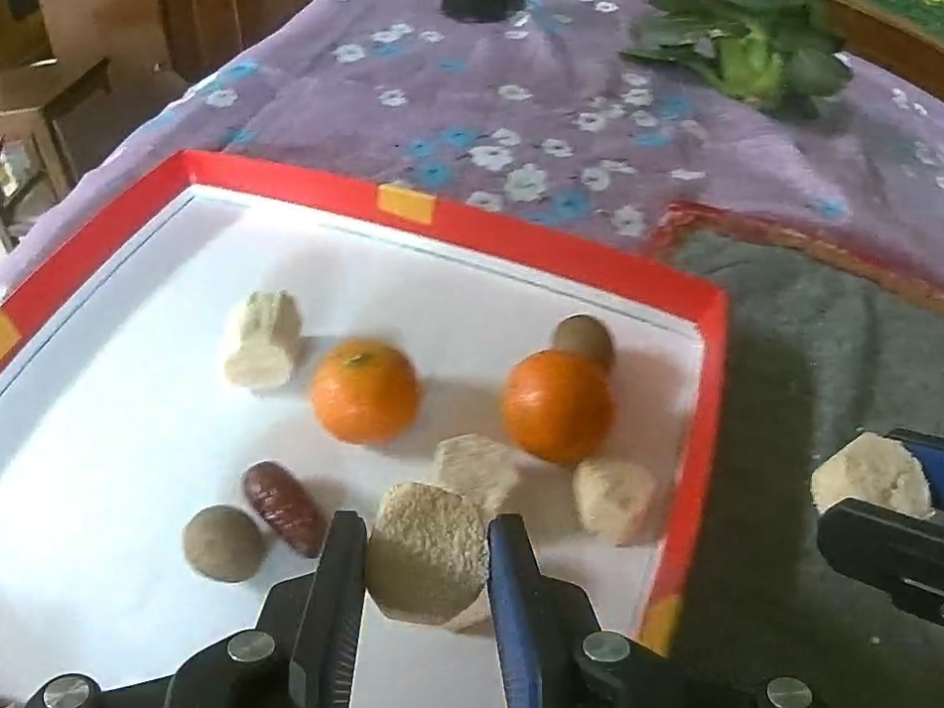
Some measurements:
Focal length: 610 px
1. If the kiwi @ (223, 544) were pushed to the left in the image, would it end up nearer the photo's centre?
No.
2. Going to the kiwi after the round orange @ (555, 396), would the gripper head left or right?
Left.
3. In pixel coordinates with the origin at the top-left and y increasing downward, which has the larger y value: the kiwi or the round orange @ (555, 396)?
The kiwi.
